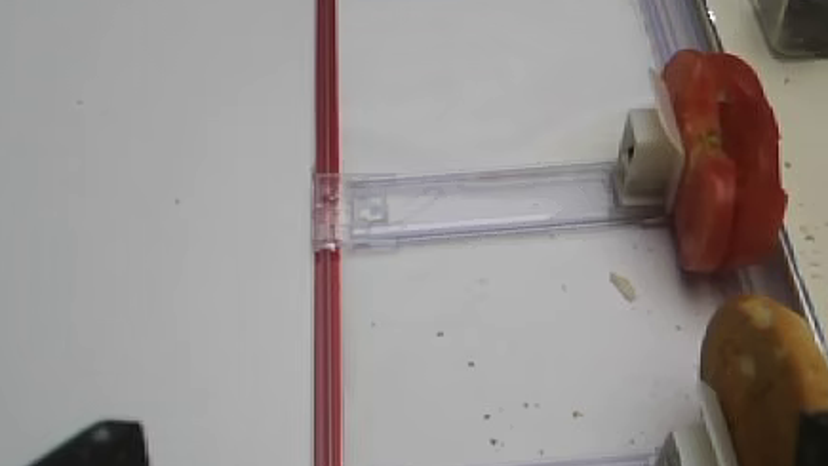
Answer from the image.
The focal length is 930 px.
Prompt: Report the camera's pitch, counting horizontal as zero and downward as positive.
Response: 54°

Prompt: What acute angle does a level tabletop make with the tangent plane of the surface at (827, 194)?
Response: 0°

